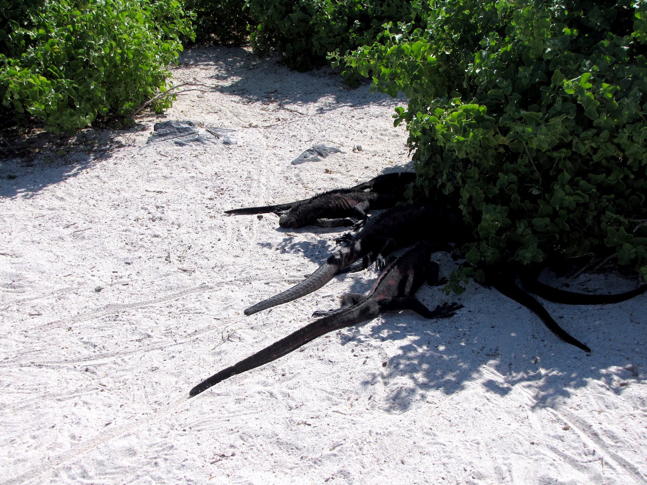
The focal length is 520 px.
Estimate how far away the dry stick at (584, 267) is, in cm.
394.1
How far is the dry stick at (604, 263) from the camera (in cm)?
386.3
